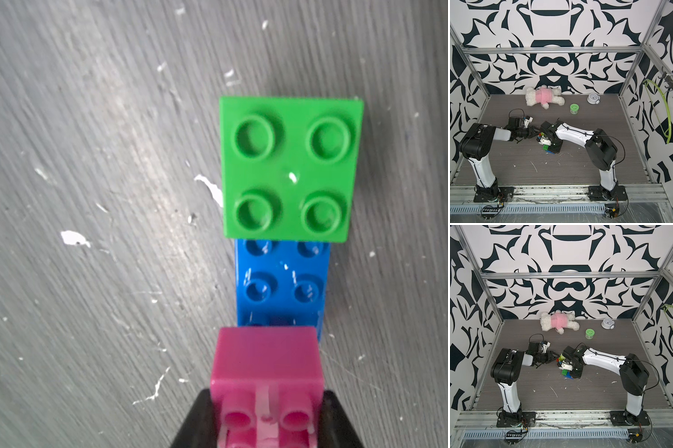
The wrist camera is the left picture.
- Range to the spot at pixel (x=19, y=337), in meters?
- The depth is 0.157 m.
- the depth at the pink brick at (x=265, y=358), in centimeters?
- It's 8.5 cm away.
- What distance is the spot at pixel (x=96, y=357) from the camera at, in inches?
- It's about 6.1 in away.
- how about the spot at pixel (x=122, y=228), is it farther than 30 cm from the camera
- No.
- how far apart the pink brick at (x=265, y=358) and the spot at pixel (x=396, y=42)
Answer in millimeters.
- 98 mm
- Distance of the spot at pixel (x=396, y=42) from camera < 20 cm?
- Yes.
